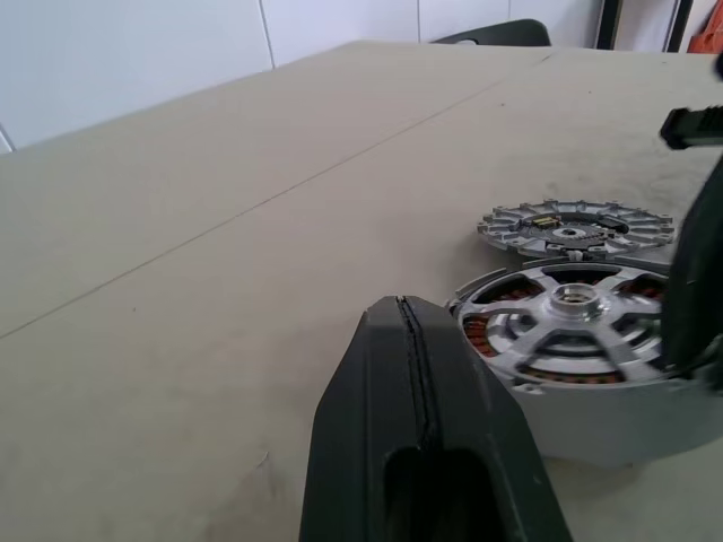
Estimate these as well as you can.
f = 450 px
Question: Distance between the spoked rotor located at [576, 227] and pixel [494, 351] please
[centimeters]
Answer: 10.3

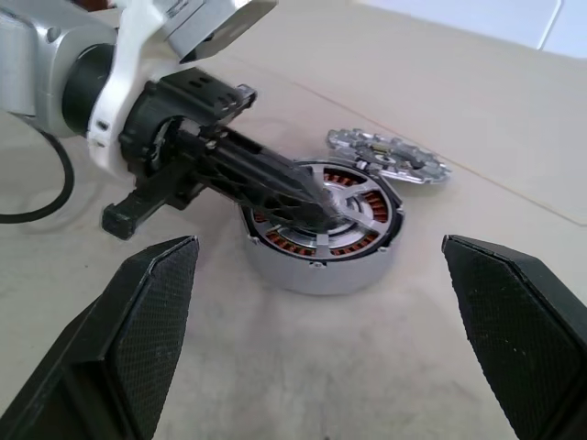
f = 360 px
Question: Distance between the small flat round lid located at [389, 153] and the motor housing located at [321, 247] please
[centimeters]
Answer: 11.4

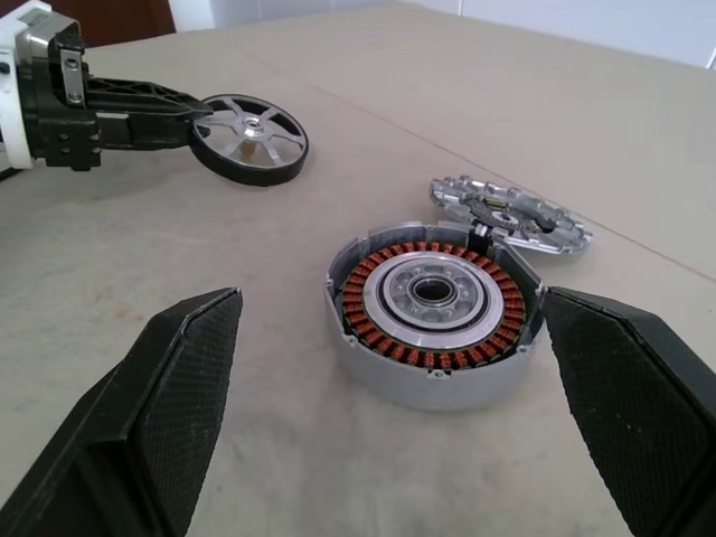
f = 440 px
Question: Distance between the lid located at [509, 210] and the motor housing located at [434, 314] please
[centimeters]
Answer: 11.3

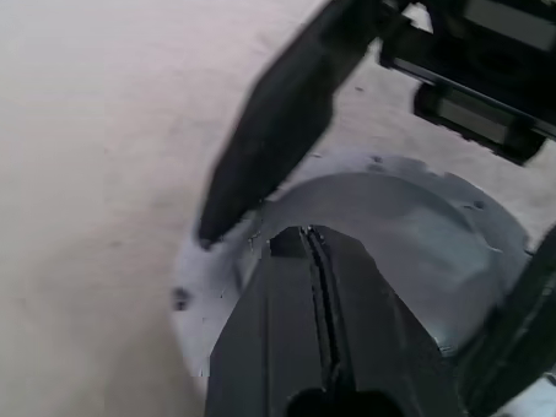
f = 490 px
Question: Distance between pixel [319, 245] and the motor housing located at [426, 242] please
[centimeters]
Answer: 5.1

